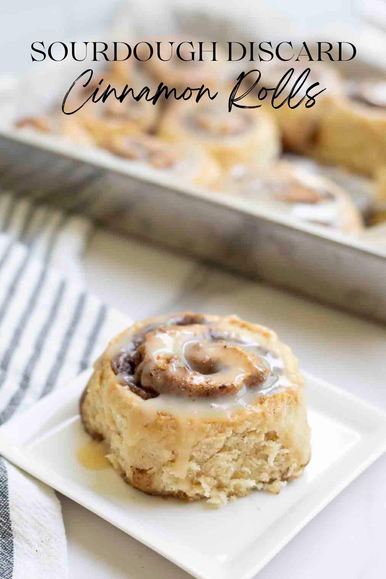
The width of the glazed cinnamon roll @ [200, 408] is 0.080 m.
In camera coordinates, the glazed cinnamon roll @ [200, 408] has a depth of 0.409 m.
